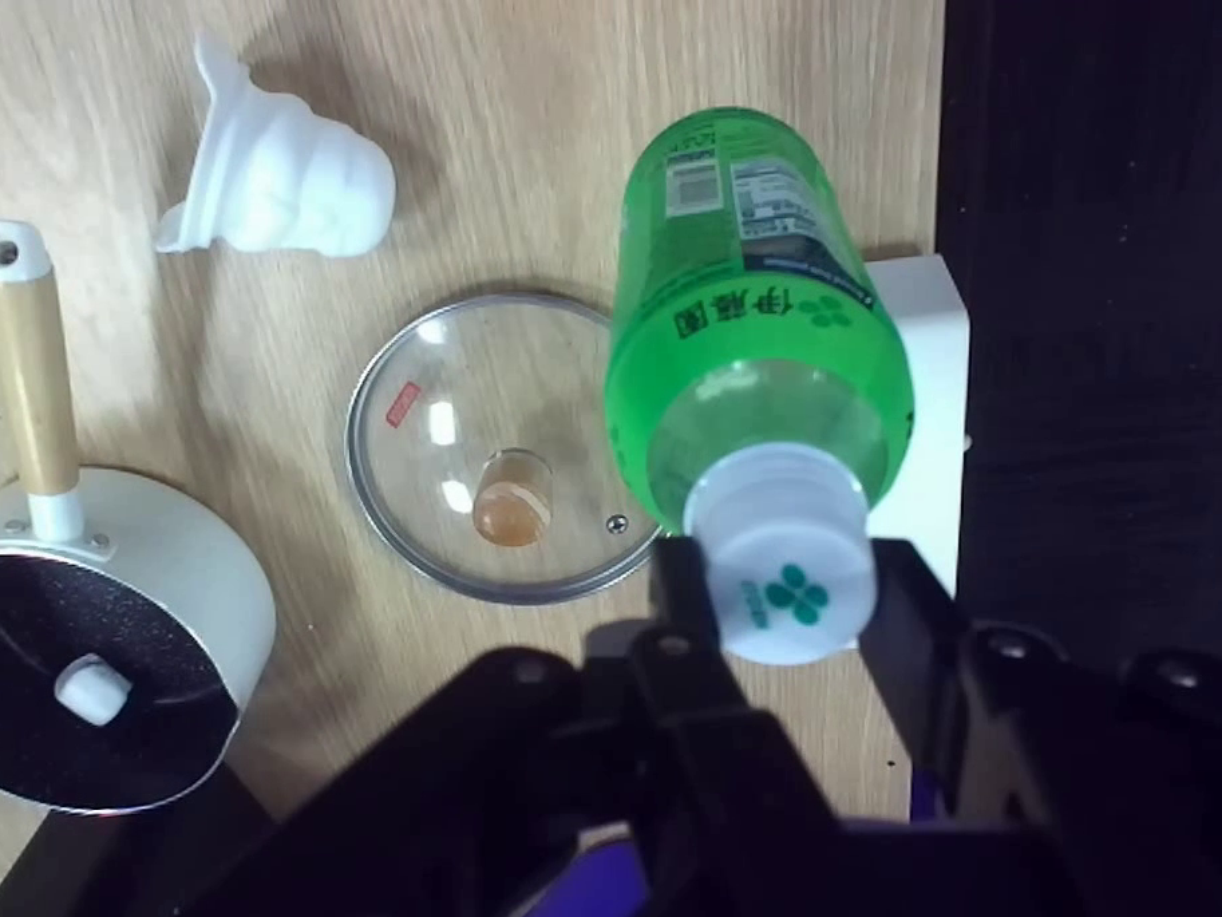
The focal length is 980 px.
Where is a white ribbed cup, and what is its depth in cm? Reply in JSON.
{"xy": [305, 174], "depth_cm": 37.2}
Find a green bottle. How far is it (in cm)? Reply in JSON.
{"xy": [754, 253], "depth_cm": 19.1}
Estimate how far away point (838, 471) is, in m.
0.167
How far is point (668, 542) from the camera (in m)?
0.164
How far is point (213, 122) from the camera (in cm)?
34.9
